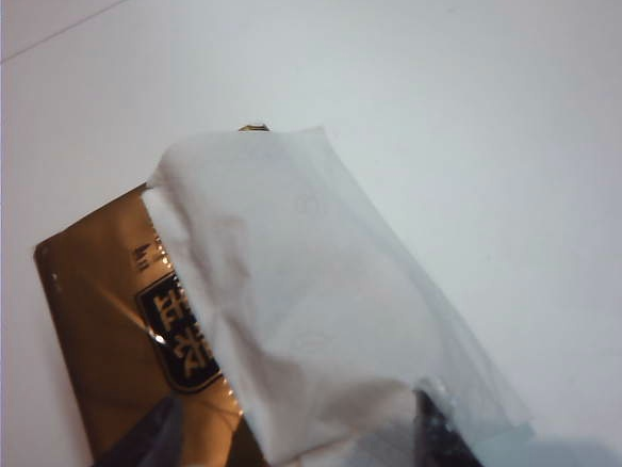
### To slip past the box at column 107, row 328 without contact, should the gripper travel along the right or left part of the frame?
Right.

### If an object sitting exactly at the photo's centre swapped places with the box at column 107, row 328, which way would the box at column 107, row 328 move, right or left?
Right.

